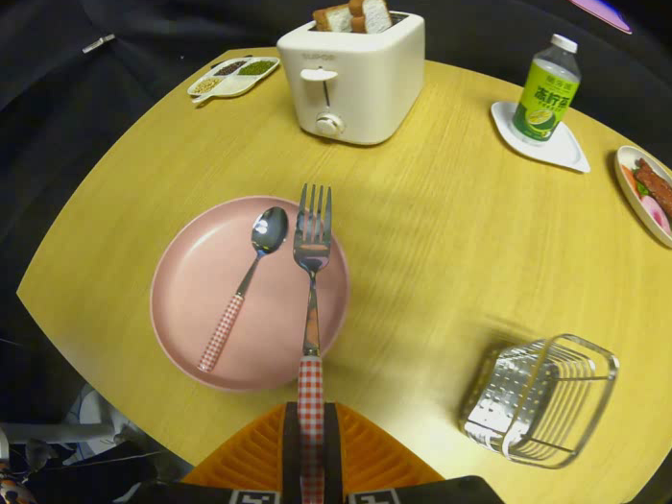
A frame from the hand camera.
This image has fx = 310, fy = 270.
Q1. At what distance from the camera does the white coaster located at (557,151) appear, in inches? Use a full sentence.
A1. The range from the camera to the white coaster located at (557,151) is 13.3 inches.

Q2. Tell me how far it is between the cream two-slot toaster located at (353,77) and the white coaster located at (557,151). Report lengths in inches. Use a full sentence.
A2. A straight line from the cream two-slot toaster located at (353,77) to the white coaster located at (557,151) would be 11.7 inches long.

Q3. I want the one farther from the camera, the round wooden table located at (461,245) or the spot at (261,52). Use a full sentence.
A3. In this photo, of the round wooden table located at (461,245) and the spot at (261,52), the more distant one is the spot at (261,52).

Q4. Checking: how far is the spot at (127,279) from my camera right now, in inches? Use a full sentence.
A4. The estimated depth of the spot at (127,279) from the camera is 12.5 inches.

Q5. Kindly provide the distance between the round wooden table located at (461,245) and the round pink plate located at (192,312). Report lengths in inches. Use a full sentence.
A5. Measured in 3D, the distance from the round wooden table located at (461,245) to the round pink plate located at (192,312) is 10.9 inches.

